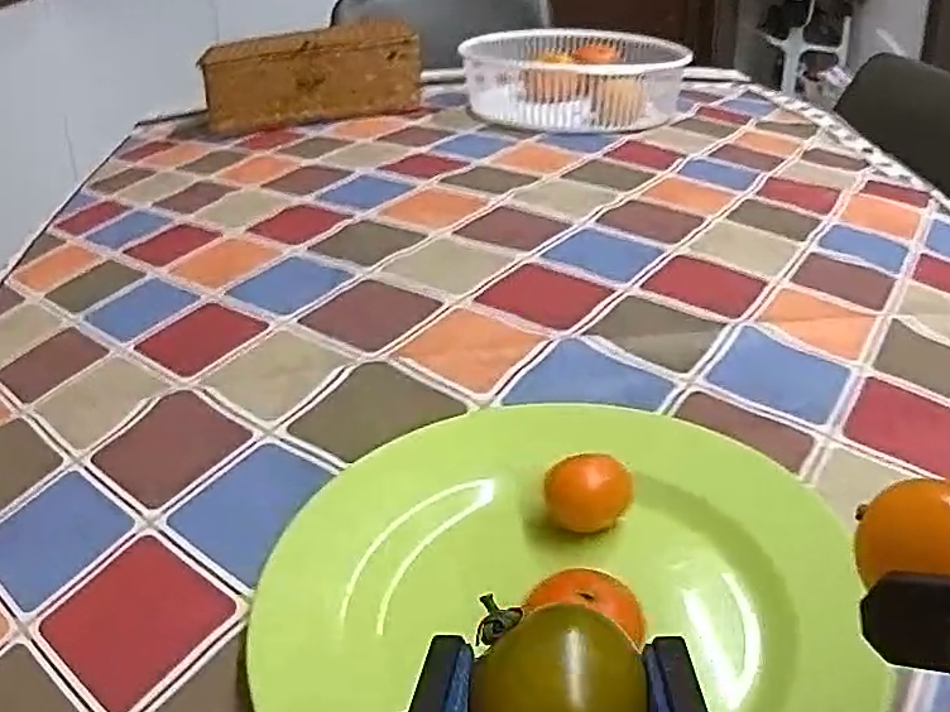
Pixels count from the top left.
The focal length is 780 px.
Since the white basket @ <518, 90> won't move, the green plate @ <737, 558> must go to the left in the image to meet it.
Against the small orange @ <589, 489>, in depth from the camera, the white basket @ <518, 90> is farther.
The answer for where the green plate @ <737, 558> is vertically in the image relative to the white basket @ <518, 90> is down.
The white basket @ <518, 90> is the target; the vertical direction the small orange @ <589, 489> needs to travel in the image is up.
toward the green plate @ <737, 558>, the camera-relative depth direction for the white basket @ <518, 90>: closer
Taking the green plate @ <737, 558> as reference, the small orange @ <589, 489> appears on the left side in the photo.
